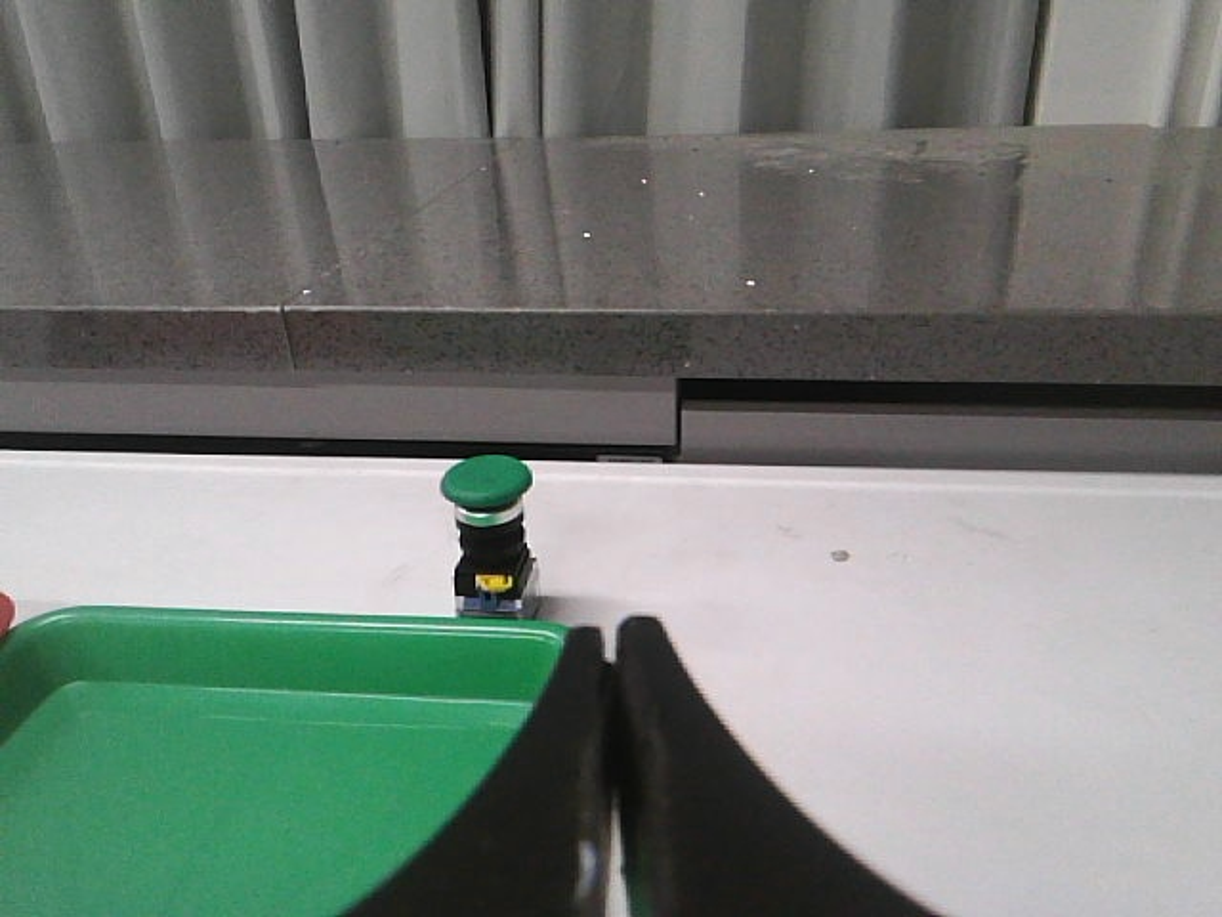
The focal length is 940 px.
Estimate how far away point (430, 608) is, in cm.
44.0
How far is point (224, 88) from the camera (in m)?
1.046
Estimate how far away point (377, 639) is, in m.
0.383
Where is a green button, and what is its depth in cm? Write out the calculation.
Pixel: (485, 482)
Endpoints: (442, 482), (531, 482)
Size in the image = 531 - 442 = 89 px
Physical size: about 3.7 cm
Depth = focal length * physical size / size in the image = 940 * 3.7 / 89 = 39.1 cm
